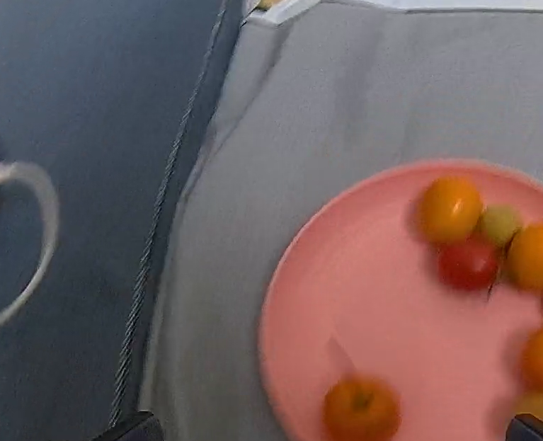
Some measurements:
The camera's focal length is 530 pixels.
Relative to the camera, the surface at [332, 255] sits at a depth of 31.0 centimeters.
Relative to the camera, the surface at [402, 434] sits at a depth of 24.6 centimeters.
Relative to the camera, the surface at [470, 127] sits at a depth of 34.7 centimeters.
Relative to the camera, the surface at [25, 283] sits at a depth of 22.5 centimeters.
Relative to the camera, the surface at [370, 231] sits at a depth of 31.4 centimeters.
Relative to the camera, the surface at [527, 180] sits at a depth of 28.0 centimeters.
